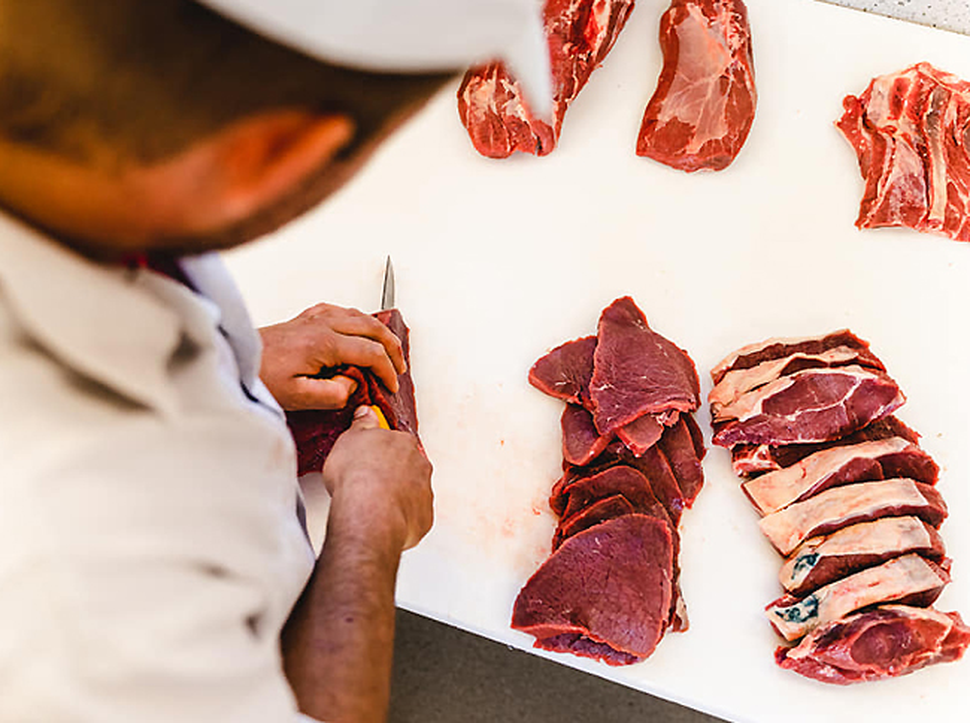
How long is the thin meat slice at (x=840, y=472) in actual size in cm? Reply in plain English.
17.1 centimetres or so.
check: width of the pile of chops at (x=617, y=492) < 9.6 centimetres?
no
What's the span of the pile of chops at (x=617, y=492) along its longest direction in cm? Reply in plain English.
It measures roughly 32.8 centimetres.
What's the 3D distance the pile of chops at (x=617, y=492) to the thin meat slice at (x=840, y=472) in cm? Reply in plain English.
Somewhere around 20.6 centimetres.
